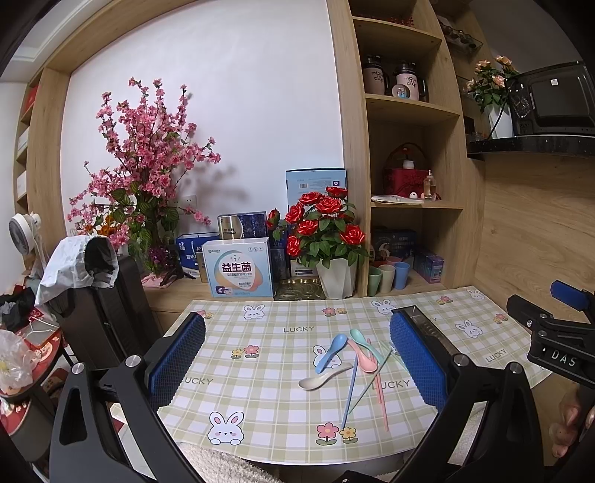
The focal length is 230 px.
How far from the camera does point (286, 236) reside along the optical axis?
97.5 centimetres

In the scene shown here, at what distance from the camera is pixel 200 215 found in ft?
3.314

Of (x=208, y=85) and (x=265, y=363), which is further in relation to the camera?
(x=208, y=85)

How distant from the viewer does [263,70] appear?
89.8 cm

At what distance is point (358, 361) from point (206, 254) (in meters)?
0.691

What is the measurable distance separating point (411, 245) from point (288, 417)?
3.193ft

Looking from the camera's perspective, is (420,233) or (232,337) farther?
(420,233)

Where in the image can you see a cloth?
(67, 265)

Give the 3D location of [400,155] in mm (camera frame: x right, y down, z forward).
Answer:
(484, -427, 925)

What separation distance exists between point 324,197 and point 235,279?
0.484 m

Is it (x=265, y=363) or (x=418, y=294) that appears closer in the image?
(x=265, y=363)

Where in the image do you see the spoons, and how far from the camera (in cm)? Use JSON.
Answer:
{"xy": [331, 353], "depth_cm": 53.7}

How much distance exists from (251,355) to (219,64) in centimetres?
134.0

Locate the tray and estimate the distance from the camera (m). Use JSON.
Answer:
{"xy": [300, 289], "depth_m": 0.973}

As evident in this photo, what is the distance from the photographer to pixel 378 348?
0.550 m

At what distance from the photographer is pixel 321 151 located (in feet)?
3.351

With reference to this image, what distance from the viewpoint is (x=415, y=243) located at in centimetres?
105.2

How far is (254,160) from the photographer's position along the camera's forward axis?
41.28 inches

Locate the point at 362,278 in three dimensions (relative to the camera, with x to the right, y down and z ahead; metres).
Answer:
(0.246, 0.116, 0.826)

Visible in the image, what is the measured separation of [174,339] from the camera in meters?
0.085
